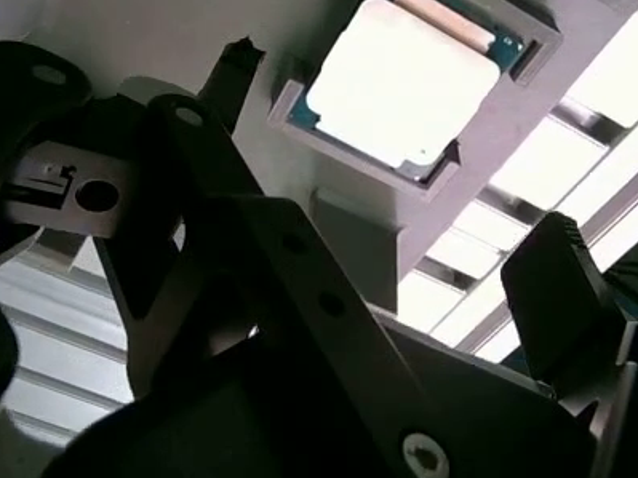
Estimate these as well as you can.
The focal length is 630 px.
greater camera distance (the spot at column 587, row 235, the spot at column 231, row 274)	The spot at column 587, row 235
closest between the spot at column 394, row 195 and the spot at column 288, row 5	The spot at column 288, row 5
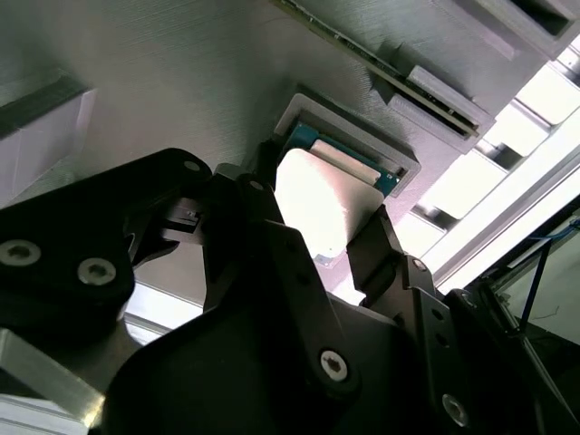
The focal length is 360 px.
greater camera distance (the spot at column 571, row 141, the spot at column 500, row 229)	The spot at column 500, row 229
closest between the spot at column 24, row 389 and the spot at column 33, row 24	The spot at column 24, row 389
